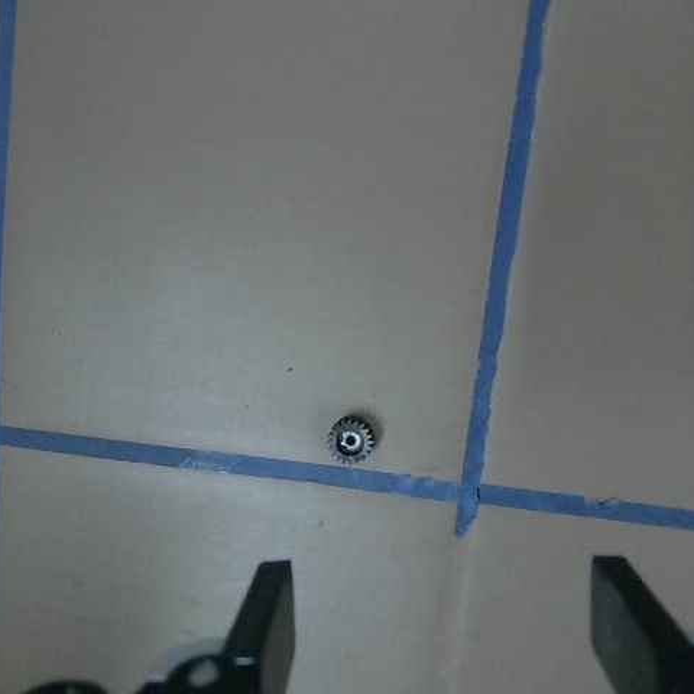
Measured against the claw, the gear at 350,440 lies left.
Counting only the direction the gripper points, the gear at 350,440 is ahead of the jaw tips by 16.3 centimetres.
